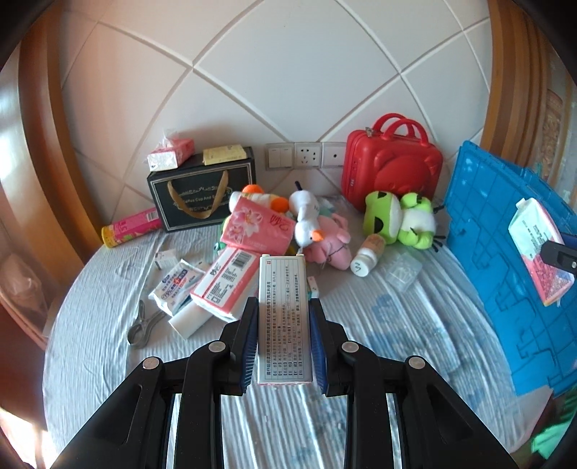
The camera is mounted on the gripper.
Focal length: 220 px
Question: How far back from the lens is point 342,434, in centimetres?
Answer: About 23.8 centimetres.

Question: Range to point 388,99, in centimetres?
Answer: About 52.0 centimetres.

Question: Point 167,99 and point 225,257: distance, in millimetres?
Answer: The distance is about 479 millimetres.

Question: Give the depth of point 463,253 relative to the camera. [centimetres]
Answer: About 44.9 centimetres from the camera.

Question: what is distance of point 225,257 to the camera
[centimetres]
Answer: Approximately 36.4 centimetres.

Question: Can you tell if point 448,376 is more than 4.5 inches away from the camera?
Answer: yes

